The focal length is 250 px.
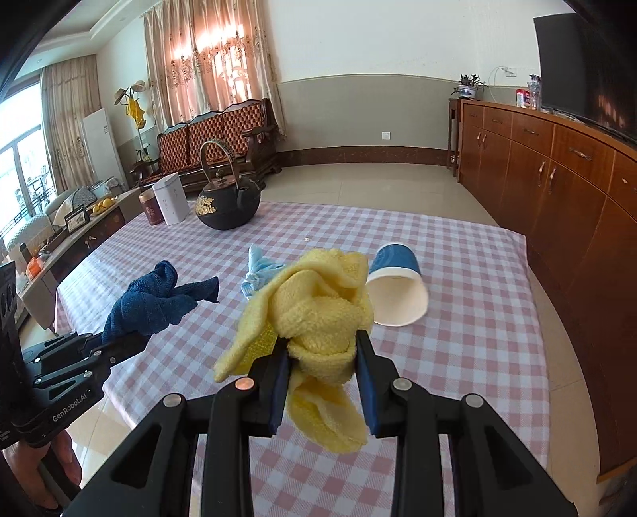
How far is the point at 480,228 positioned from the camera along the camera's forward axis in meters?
0.386

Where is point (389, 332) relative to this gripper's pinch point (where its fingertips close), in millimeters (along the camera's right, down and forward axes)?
(72, 26, 121)

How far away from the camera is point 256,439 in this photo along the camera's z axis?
0.569ft

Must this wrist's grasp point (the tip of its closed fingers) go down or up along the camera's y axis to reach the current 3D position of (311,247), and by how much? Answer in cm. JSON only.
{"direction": "up", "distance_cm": 8.0}

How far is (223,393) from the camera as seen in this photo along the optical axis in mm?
70

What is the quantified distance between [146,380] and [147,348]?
53mm

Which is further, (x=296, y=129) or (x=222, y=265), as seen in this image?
(x=296, y=129)

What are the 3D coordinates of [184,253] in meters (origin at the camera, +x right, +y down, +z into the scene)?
(-0.280, -0.042, 0.443)

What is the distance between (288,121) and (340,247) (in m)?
2.447

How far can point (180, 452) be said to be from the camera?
0.047m

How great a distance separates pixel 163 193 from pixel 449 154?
249.7 centimetres

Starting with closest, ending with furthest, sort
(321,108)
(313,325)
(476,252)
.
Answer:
(313,325) < (476,252) < (321,108)

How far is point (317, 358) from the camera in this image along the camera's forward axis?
0.095 m

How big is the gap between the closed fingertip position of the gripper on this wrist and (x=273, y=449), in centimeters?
12.5

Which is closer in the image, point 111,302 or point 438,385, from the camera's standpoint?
point 438,385

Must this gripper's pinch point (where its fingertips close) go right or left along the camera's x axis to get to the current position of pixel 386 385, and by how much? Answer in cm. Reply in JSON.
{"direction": "right", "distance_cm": 2.2}

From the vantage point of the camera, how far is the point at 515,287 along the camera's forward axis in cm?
26.3

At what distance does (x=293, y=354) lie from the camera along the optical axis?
0.097m

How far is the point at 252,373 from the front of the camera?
0.276 ft

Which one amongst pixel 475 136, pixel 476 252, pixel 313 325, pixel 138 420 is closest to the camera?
pixel 313 325

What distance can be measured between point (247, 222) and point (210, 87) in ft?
8.849

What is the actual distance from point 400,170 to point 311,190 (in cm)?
93.2

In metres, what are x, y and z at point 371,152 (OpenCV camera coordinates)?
(0.527, -1.278, 2.290)

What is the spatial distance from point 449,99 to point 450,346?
2593mm

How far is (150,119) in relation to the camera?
2.193 metres

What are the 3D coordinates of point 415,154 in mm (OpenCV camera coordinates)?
(990, -1256, 2213)

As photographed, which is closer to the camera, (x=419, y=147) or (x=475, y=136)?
(x=475, y=136)
